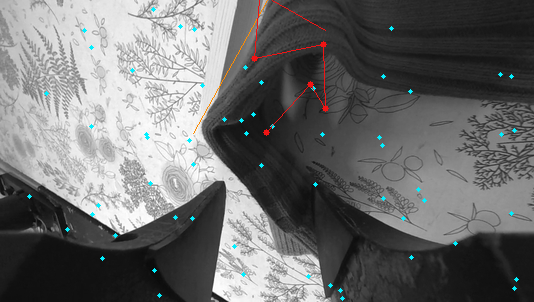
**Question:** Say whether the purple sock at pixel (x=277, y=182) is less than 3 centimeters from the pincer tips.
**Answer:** yes

